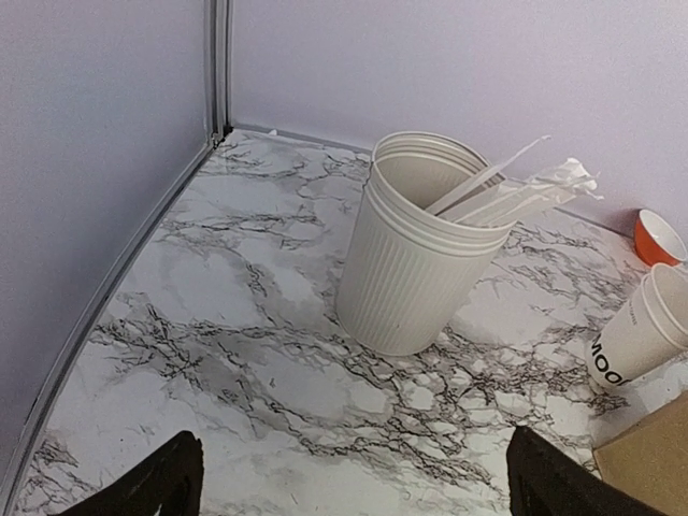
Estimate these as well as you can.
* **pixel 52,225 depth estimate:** 25.0 centimeters
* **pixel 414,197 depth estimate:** 28.8 centimeters
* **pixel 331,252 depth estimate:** 37.3 centimeters
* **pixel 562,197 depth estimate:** 14.8 centimeters
